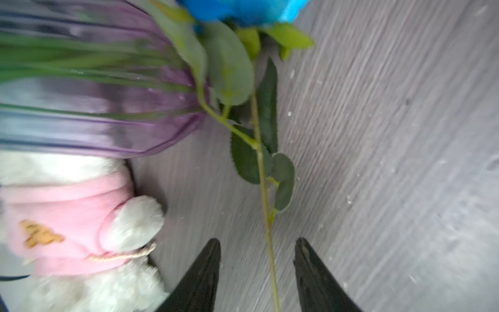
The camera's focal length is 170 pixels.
**Please say distance from gripper finger tip until the purple vase at <107, 115>.
A) 20 mm B) 102 mm C) 34 mm D) 59 mm**
B)

